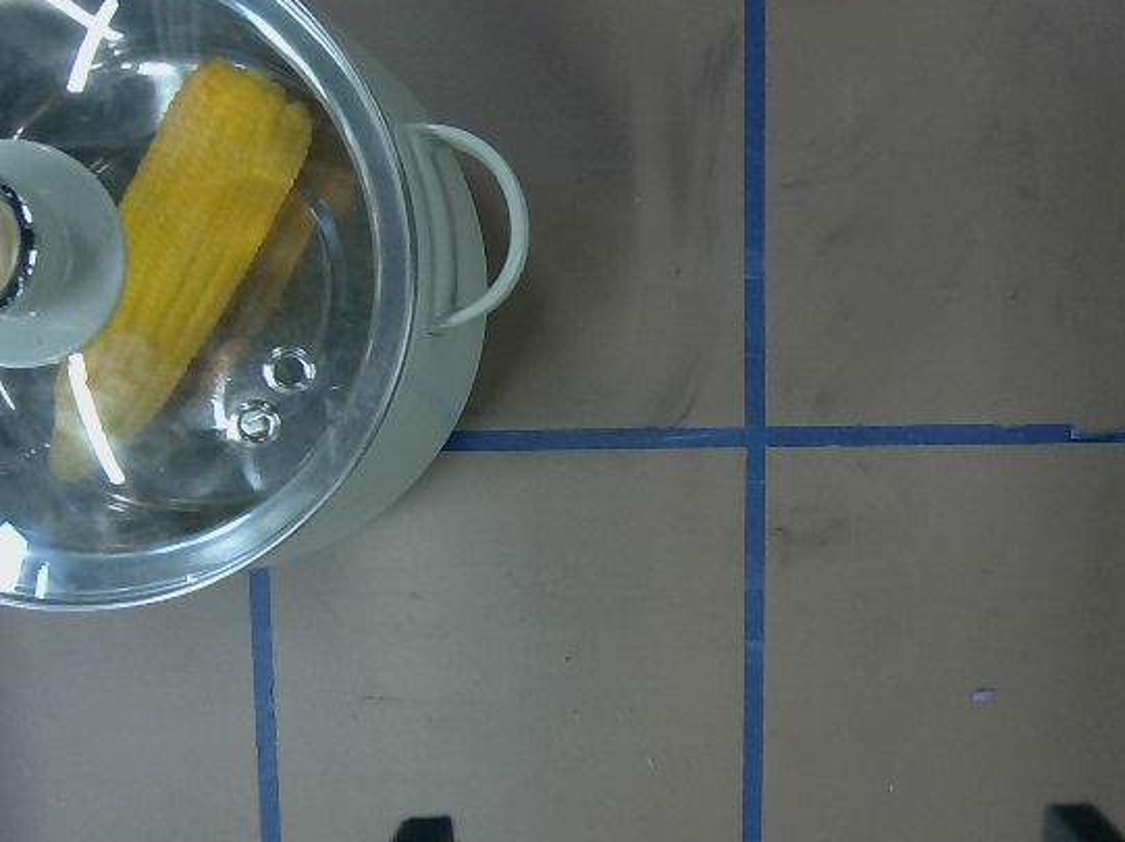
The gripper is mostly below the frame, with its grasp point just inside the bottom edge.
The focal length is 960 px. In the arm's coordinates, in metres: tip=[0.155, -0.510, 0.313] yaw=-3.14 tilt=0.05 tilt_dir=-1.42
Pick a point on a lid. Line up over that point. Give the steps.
Lid: at (211, 269)
Going straight down, the gripper lands at: (702, 566)
Error right in the image ≈ -0.194 m
Error up in the image ≈ 0.132 m
Image right, in the arm's axes = (cos(yaw), sin(yaw)) = (cos(-3.14), sin(-3.14)) = (-1.000, -0.002)
Image up, in the arm's axes = (-sin(yaw), cos(yaw)) = (0.002, -1.000)
Move = error right × image right + error up × image up = -0.194 × (-1.000, -0.002) + 0.132 × (0.002, -1.000) = (0.194, -0.132) m
Target = tip + move = (0.155, -0.510) + (0.194, -0.132) = (0.349, -0.642) m
Length of the move = √(0.194² + (-0.132)²) = 0.235 m
Lined up to begin with (within 0.02 m)? 0.235 ≥ 0.02, so no
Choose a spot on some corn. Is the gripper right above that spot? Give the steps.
Corn: at (211, 186)
Going straight down, the gripper lands at: (702, 566)
Error right in the image ≈ -0.187 m
Error up in the image ≈ 0.162 m
Image right, in the arm's axes = (cos(yaw), sin(yaw)) = (cos(-3.14), sin(-3.14)) = (-1.000, -0.002)
Image up, in the arm's axes = (-sin(yaw), cos(yaw)) = (0.002, -1.000)
Move = error right × image right + error up × image up = -0.187 × (-1.000, -0.002) + 0.162 × (0.002, -1.000) = (0.187, -0.162) m
Target = tip + move = (0.155, -0.510) + (0.187, -0.162) = (0.342, -0.672) m
Length of the move = √(0.187² + (-0.162)²) = 0.247 m
Lined up (within 0.02 m)? 0.247 ≥ 0.02, so no
